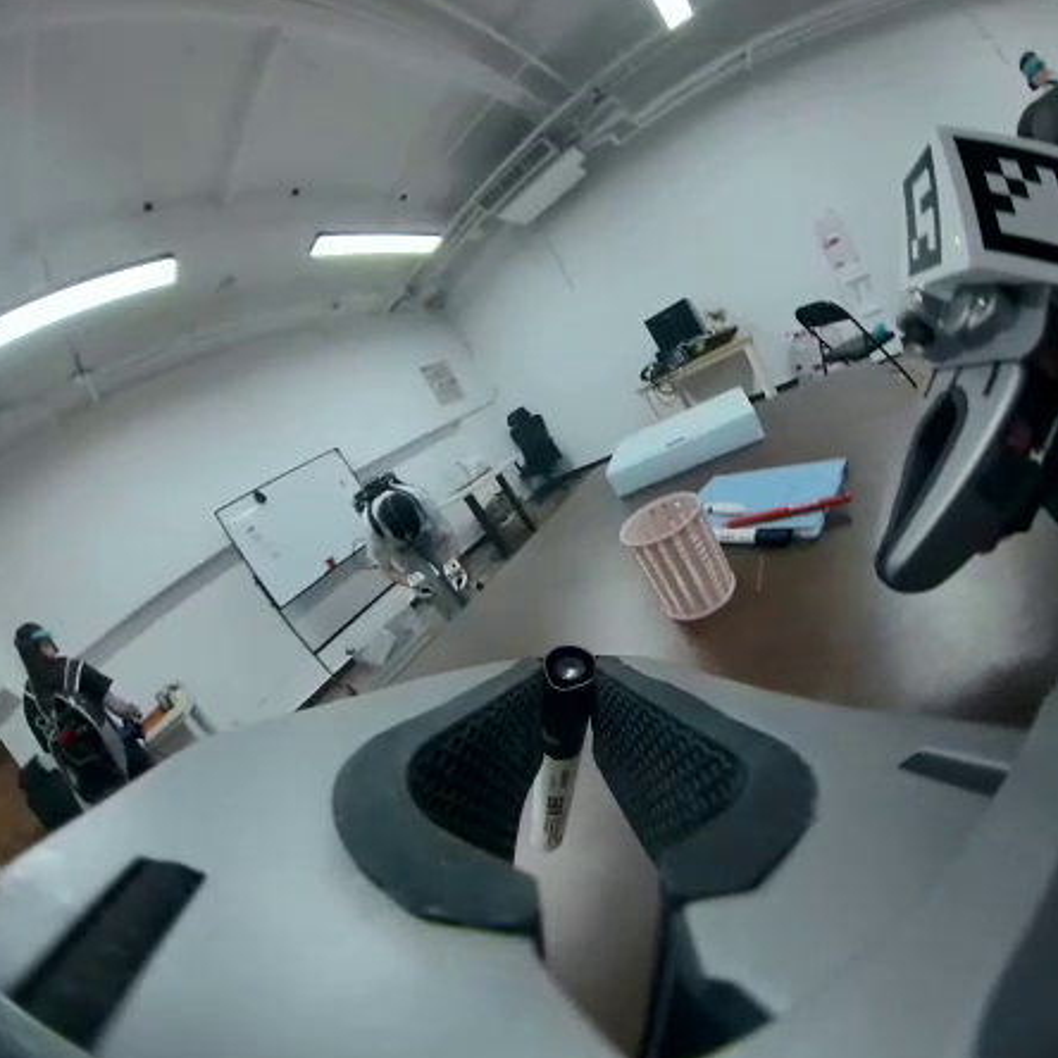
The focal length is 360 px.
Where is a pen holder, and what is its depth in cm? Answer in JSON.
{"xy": [670, 537], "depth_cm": 30.4}
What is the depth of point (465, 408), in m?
4.521
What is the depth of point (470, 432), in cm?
447.8
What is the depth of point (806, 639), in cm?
23.5
